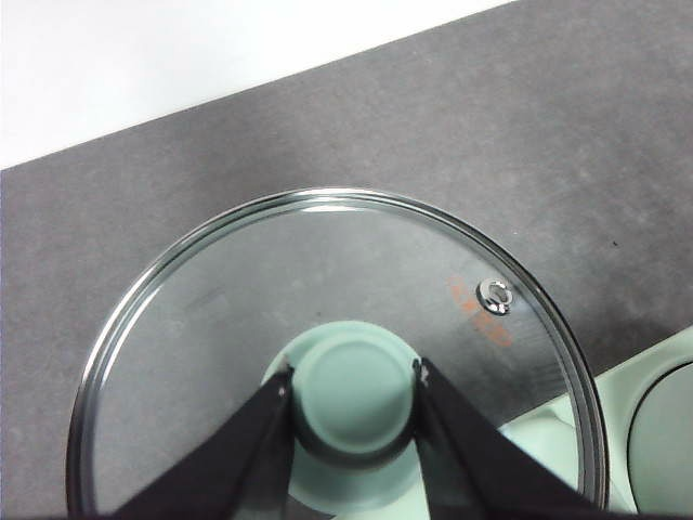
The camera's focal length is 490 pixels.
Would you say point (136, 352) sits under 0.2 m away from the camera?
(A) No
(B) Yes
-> B
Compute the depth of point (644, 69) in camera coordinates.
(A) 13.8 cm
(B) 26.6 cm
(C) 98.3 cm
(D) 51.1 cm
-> D
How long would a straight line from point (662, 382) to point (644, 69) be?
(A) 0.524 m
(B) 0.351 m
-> B
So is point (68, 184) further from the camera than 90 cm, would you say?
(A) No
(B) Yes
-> A
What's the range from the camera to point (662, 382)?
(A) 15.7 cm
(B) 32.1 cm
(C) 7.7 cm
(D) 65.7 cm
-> B
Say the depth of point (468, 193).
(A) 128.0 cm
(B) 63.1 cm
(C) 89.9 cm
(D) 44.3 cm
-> D
